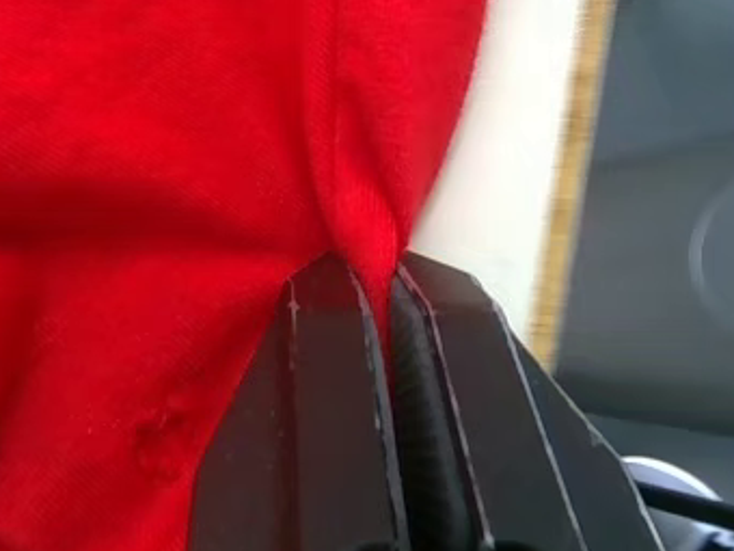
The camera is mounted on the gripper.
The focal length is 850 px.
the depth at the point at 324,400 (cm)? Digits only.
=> 7
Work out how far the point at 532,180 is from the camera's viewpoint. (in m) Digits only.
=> 0.11
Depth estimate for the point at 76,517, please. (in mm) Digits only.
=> 85
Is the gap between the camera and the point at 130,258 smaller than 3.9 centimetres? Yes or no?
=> No.
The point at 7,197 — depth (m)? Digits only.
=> 0.09
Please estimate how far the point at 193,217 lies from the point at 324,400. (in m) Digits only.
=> 0.03
